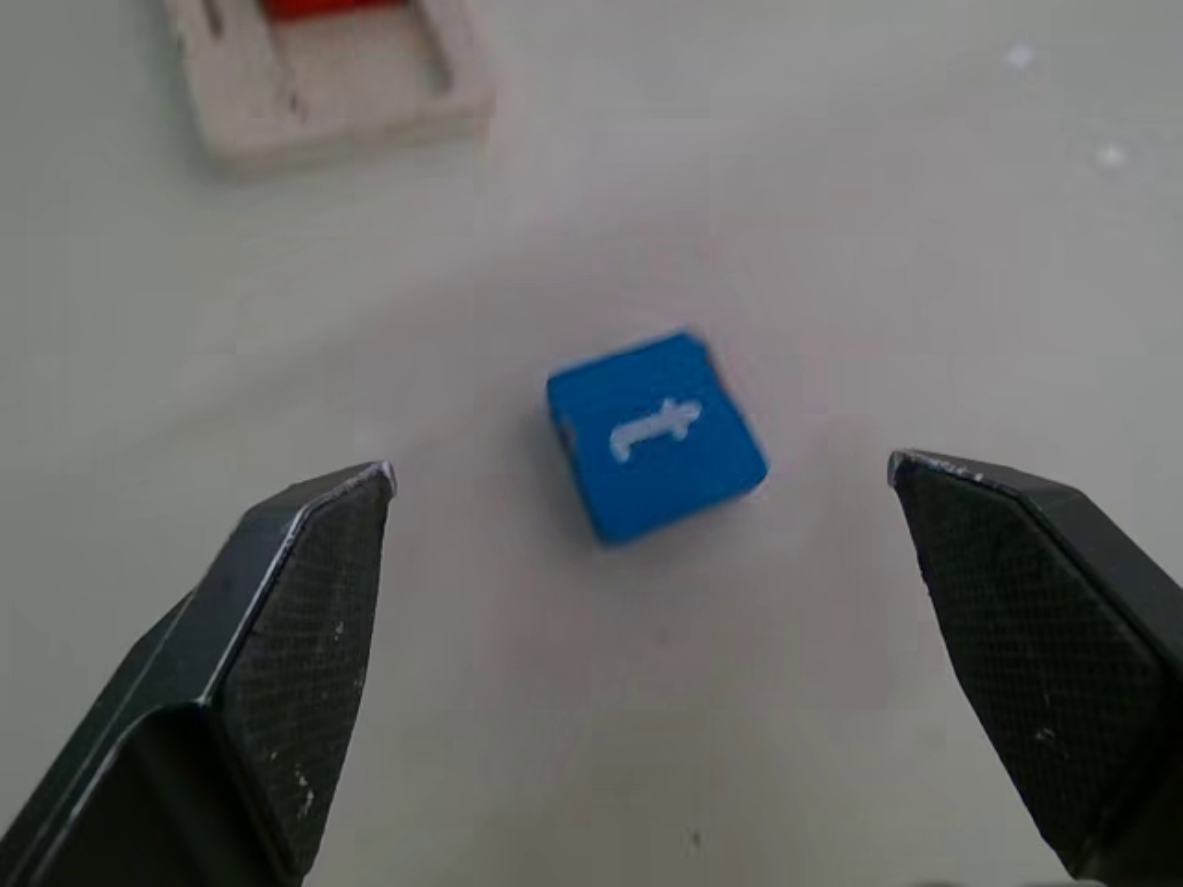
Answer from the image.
1. Let's figure out how wide the blue tile is. A rough figure will do. Tell me briefly.
Approximately 0.03 meters.
2. Estimate the distance from the camera to the blue tile. A rough figure will do. Tell me briefly.
That's 0.12 meters.
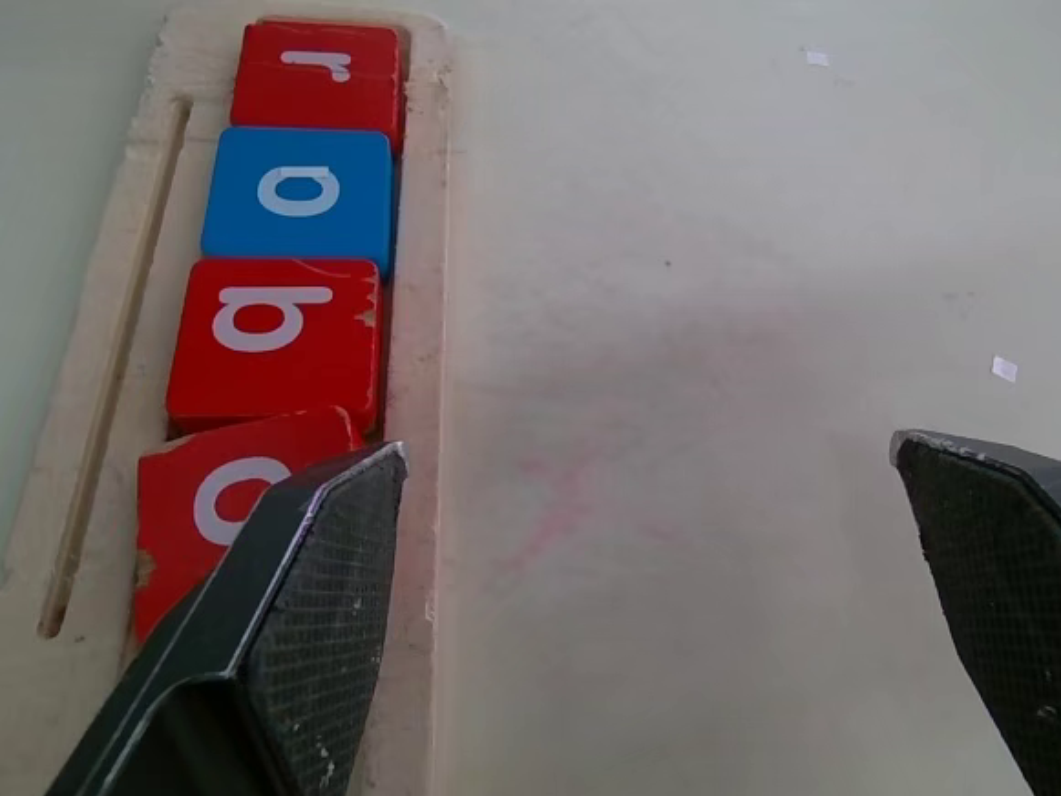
3. Let's figure out how wide the red tile at column 278, row 333 is. A rough figure will do. Tell me briefly.
Approximately 0.03 meters.
4. Estimate the distance from the camera to the red tile at column 278, row 333. A rough figure will do. Tell me briefly.
That's 0.12 meters.
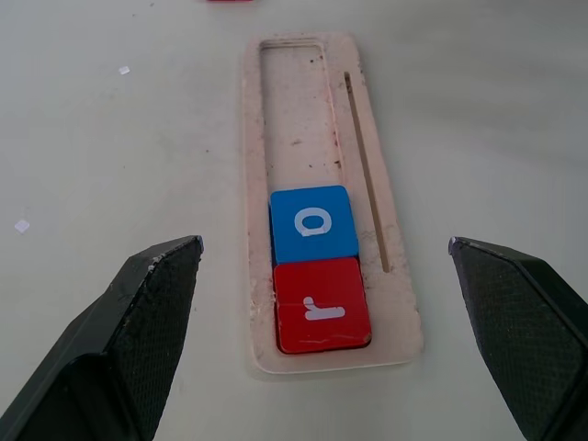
5. Estimate the distance from the camera to the red tile at column 322, row 308. A rough figure will do. Tell me briefly.
That's 0.12 meters.
